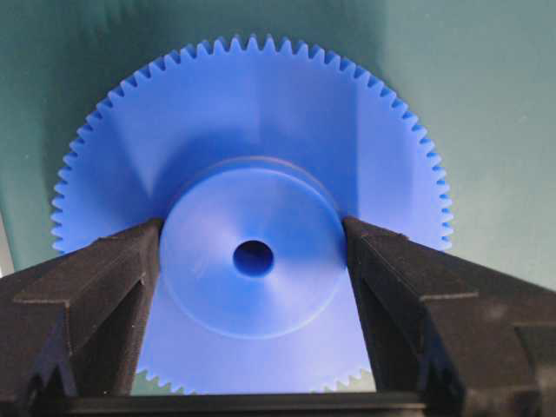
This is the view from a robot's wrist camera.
Query: How far away does the small gear at pixel (x=252, y=260) sit from the point where this was shot? In centimeters, please.
Result: 16.8 centimeters
Query: How much greater is the camera distance to the point at (x=280, y=56) than to the point at (x=459, y=307)? In centimeters, please.
Result: 6.2 centimeters
Query: How far does the camera sit from the point at (x=185, y=241)? In centimeters, please.
Result: 16.0 centimeters
